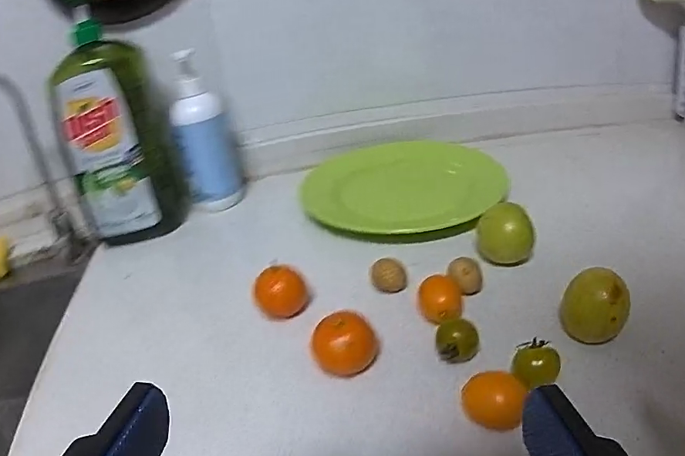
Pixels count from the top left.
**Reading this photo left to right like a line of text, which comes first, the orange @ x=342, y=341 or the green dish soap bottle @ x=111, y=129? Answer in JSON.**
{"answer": "the green dish soap bottle"}

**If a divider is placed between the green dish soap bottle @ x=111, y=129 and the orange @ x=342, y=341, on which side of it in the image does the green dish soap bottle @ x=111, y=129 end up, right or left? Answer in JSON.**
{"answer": "left"}

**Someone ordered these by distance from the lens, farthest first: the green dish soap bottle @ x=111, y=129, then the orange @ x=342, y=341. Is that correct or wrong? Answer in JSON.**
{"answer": "correct"}

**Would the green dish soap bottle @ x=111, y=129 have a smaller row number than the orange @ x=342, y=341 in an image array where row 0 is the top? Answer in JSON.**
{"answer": "yes"}

